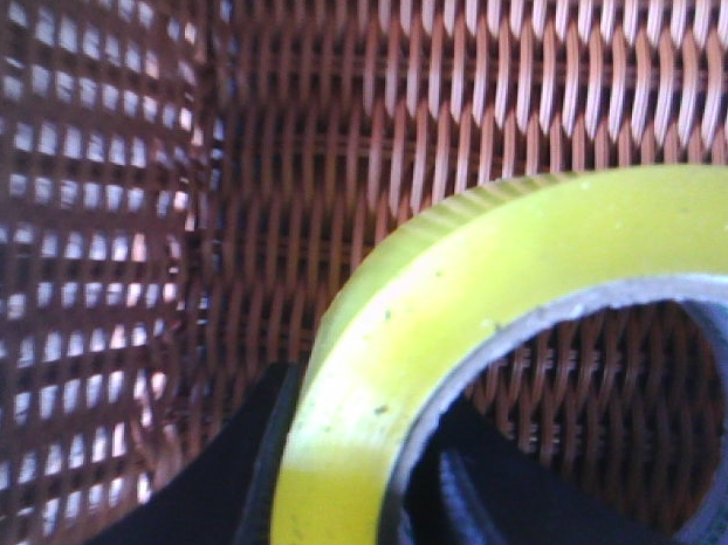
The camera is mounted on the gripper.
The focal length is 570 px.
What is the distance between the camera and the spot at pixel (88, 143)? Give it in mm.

137 millimetres

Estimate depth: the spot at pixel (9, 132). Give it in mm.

120 millimetres

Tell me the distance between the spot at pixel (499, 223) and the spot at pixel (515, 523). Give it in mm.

35 millimetres

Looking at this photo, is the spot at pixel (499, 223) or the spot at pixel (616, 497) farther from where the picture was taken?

The spot at pixel (616, 497)

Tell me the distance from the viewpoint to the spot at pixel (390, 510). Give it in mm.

81 millimetres

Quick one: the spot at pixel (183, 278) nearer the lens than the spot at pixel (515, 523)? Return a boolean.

False

